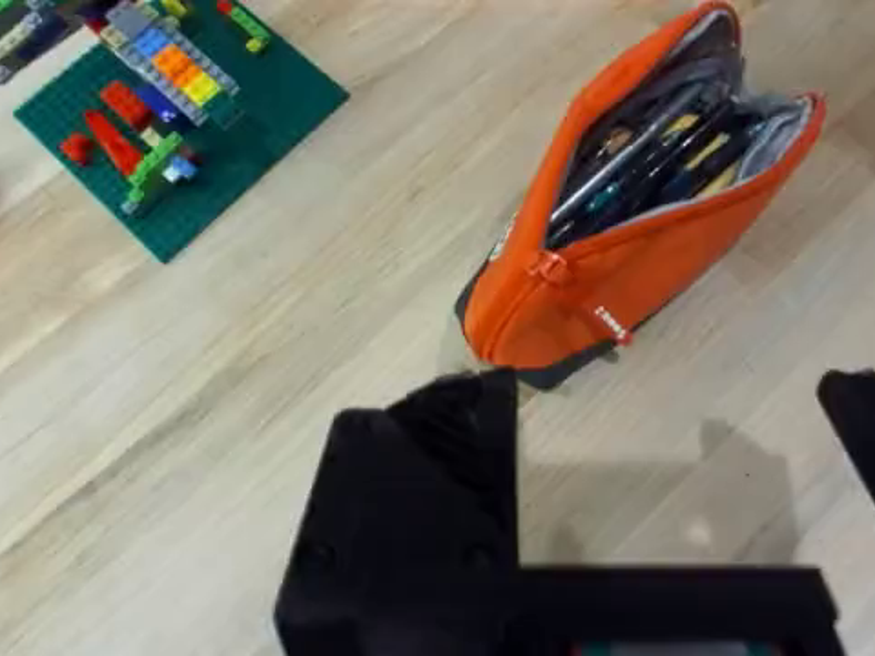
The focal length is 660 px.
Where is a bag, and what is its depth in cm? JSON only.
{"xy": [556, 299], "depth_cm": 31.7}
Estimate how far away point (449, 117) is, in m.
0.434
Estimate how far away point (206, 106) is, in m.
0.364
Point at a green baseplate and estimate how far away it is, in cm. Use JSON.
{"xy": [290, 97], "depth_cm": 43.9}
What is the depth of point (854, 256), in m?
0.400
